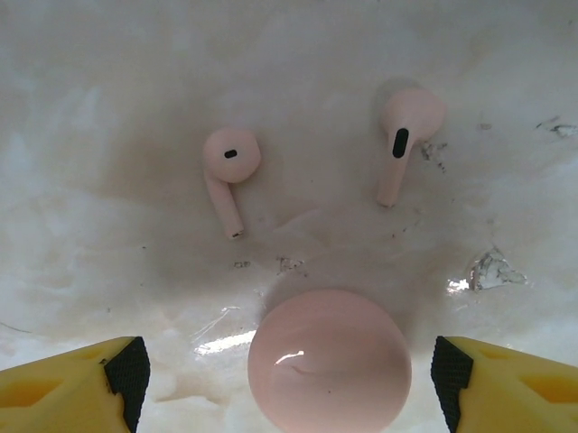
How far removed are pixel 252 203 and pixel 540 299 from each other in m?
0.095

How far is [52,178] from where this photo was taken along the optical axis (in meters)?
0.115

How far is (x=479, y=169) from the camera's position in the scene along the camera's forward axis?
10.4 cm

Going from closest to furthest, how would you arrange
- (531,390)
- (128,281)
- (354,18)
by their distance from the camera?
(531,390), (354,18), (128,281)

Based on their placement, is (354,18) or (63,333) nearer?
(354,18)

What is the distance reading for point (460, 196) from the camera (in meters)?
0.106

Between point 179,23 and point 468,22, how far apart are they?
81 mm

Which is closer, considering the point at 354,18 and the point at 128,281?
the point at 354,18

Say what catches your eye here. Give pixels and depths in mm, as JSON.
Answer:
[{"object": "pink case", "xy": [330, 361], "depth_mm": 102}, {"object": "counter", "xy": [90, 180], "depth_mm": 114}]

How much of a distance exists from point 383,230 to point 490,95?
0.160 feet

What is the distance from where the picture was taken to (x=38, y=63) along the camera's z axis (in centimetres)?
10.8

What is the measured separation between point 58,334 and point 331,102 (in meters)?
0.123

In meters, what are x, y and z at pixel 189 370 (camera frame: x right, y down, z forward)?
(-0.035, 0.053, 0.125)

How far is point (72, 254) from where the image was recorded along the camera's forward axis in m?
0.119

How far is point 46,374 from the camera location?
70 mm

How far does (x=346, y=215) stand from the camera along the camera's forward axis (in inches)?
4.31

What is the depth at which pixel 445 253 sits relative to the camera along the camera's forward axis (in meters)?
0.109

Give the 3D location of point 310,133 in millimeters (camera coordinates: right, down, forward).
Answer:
(6, -26, 106)
